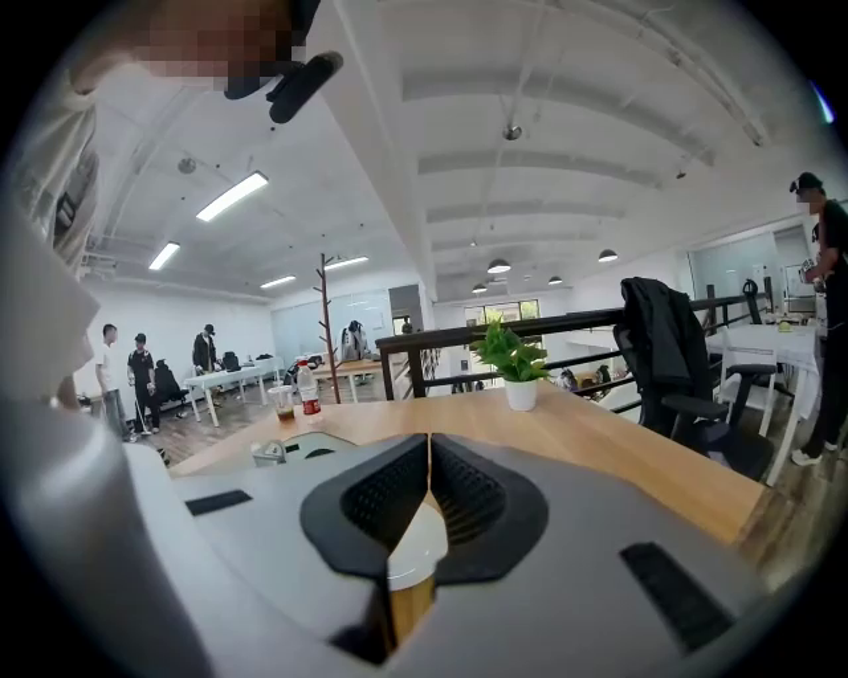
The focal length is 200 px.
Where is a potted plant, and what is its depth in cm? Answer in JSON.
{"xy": [517, 360], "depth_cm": 54.0}
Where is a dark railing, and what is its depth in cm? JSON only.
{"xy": [411, 344], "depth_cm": 94.1}
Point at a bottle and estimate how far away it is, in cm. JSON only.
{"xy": [308, 387], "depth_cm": 61.7}
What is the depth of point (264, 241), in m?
3.811
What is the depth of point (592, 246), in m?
5.227
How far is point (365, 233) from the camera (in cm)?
468.1
